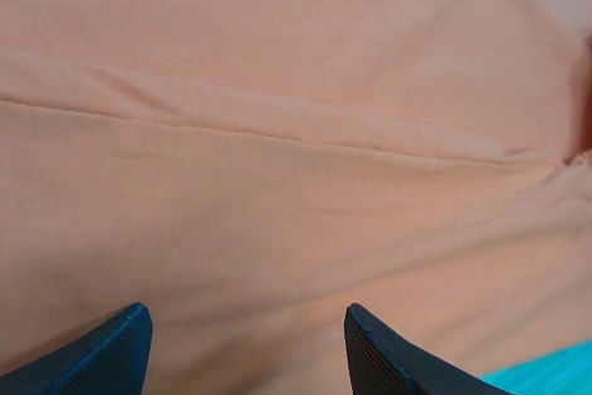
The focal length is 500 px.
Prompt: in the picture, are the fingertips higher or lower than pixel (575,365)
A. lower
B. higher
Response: B.

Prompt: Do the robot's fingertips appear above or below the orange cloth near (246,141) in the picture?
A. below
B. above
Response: A.

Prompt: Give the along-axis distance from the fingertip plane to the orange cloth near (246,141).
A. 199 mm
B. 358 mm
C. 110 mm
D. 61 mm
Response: D.

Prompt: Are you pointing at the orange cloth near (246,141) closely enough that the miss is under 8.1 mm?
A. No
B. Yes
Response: A.

